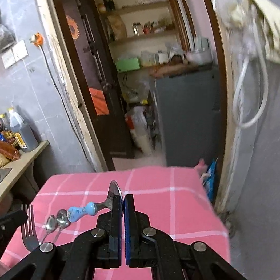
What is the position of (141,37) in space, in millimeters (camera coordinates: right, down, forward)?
(57, -1174, 1602)

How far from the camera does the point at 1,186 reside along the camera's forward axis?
1.556 ft

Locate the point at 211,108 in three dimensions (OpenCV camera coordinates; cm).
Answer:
(48.5, -21.5, 102.3)

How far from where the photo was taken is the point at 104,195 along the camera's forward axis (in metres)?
0.36

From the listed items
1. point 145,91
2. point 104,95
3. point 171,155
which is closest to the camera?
point 171,155

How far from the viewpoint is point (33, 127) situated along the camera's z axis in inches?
29.11

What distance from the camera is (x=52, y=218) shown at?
0.31 meters

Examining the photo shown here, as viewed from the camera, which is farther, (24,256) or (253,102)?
(253,102)

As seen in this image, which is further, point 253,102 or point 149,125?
point 149,125

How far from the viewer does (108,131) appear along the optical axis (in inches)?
63.51

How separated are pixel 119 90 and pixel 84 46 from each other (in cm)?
57.0

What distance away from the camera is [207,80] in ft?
3.08

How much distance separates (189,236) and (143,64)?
5.790 feet

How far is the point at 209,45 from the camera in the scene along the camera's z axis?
41.71 inches

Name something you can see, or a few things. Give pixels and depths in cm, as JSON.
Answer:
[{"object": "fork", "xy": [28, 231], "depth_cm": 14.2}]

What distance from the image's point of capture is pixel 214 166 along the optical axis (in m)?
1.05

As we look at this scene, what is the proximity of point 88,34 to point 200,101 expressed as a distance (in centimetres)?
106.9

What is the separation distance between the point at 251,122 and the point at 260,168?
0.25 metres
